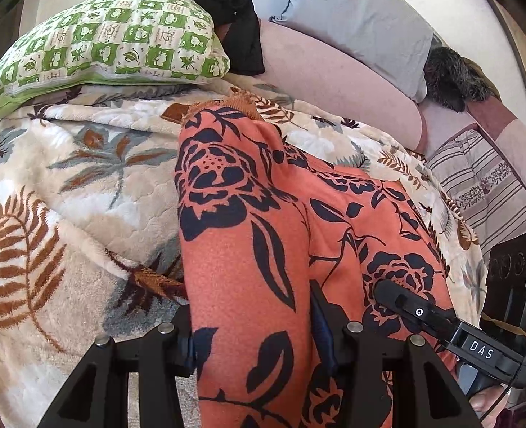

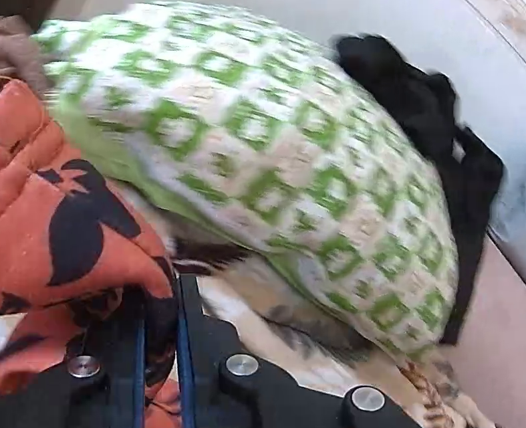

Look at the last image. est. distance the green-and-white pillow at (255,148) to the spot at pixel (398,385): 37.5 centimeters.
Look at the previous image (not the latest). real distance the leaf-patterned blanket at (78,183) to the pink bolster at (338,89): 58.3 centimeters.
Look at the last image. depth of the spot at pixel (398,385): 49.2 centimeters.
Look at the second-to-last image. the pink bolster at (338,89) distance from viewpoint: 49.0 centimeters.
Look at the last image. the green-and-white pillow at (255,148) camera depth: 32.9 centimeters.
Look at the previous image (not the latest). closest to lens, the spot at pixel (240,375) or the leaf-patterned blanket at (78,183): The spot at pixel (240,375).
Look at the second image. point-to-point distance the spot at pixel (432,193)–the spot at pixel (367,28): 43.2 centimeters.
